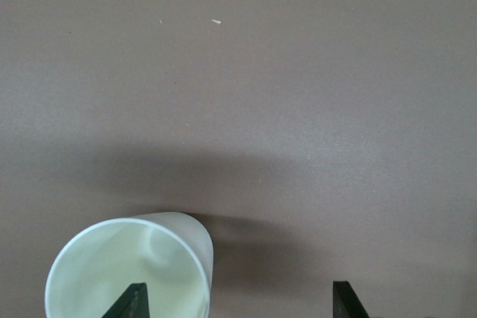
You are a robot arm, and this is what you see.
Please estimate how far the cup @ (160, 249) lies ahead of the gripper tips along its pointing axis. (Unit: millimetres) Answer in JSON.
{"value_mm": 60}
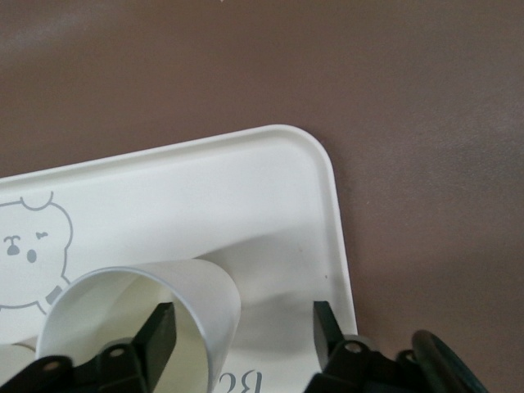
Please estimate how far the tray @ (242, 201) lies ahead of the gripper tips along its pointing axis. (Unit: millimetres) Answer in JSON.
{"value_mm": 46}
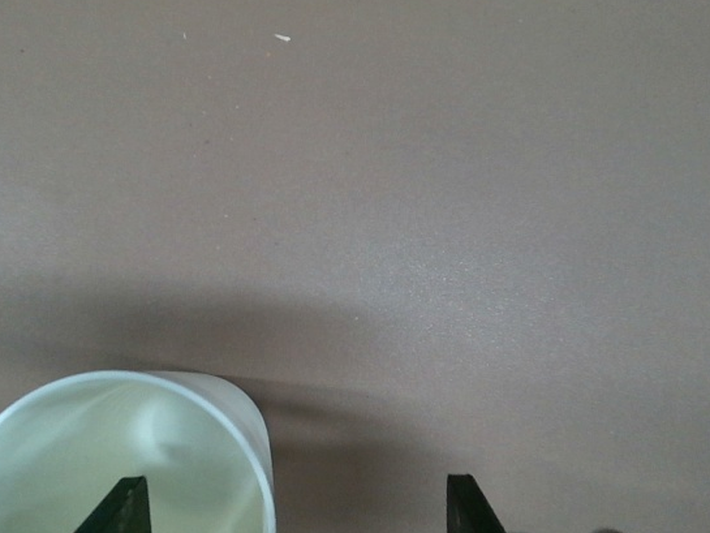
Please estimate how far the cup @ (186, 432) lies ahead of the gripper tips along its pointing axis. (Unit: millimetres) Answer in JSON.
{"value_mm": 31}
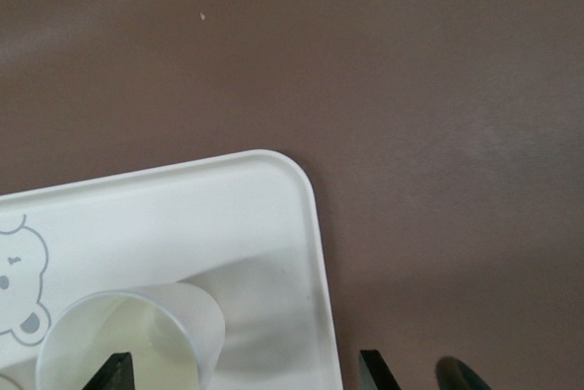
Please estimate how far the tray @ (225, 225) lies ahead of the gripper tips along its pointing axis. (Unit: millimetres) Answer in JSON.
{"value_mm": 88}
